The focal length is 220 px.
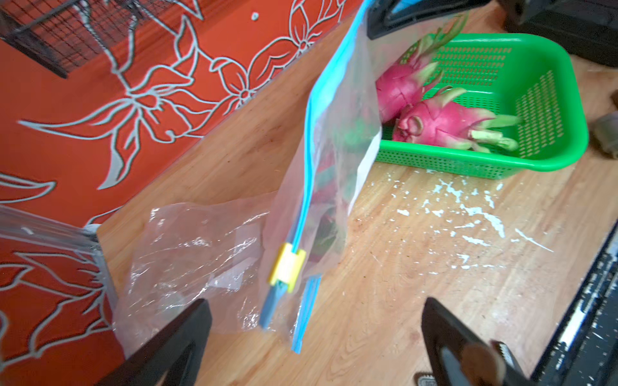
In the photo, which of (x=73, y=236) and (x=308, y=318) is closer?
(x=308, y=318)

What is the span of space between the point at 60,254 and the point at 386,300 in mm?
657

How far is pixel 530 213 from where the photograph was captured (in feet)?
1.13

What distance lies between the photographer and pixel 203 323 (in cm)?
9.2

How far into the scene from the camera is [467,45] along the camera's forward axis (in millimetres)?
406

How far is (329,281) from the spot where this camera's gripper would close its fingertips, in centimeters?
28.2

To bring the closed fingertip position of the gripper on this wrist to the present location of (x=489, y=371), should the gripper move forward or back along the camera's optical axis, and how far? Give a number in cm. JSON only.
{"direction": "back", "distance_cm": 3.5}

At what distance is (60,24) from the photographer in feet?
1.08

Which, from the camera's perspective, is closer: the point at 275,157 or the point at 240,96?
the point at 275,157

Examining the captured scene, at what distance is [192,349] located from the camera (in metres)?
0.09

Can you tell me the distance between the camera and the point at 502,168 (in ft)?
1.06

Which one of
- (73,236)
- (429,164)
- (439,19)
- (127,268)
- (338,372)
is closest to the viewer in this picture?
(439,19)

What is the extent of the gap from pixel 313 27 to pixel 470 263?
684 millimetres

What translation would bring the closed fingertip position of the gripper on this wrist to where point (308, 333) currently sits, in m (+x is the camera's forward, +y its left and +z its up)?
(0.237, 0.007, -0.161)

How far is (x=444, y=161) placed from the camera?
0.35m

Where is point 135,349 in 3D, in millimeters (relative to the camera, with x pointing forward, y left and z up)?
(372, 305, -262)

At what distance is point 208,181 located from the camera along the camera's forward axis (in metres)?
0.50

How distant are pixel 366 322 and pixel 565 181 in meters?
0.39

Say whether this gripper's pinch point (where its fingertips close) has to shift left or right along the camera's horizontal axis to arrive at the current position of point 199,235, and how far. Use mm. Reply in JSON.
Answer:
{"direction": "left", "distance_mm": 232}

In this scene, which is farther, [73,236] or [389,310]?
[73,236]

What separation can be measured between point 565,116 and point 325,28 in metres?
0.62

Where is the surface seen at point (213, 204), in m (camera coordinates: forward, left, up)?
(0.468, 0.215, -0.036)

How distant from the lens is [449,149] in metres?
0.31

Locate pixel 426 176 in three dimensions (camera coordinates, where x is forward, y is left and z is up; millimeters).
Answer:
(404, -212, 18)

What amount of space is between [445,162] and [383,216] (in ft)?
0.42

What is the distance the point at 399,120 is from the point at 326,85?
29.6cm

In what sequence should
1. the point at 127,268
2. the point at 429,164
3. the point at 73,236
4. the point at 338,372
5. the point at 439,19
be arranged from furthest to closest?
the point at 73,236
the point at 127,268
the point at 429,164
the point at 338,372
the point at 439,19
